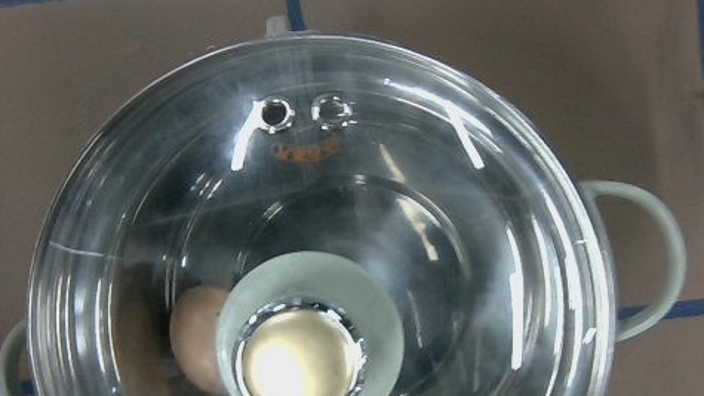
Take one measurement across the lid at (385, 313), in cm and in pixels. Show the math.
True span ≈ 24.5 cm
Edges: (30, 313), (612, 313)
Span in the image = 612 - 30 = 582 px
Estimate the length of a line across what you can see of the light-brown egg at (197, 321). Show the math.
True span ≈ 4.9 cm
Edges: (196, 384), (199, 286)
Span in the image = sqrt((199 - 196)^2 + (384 - 286)^2) = 98 px
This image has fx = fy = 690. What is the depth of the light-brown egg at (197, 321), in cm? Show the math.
Distance from the camera = focal length * true span / span in the image = 690 * 4.9 / 98 = 34.5 cm
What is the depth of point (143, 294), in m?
0.33
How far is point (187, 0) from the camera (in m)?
0.41
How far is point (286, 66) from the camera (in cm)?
29.0
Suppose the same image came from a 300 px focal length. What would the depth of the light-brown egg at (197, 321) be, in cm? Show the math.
Distance from the camera = focal length * true span / span in the image = 300 * 4.9 / 98 = 15.0 cm
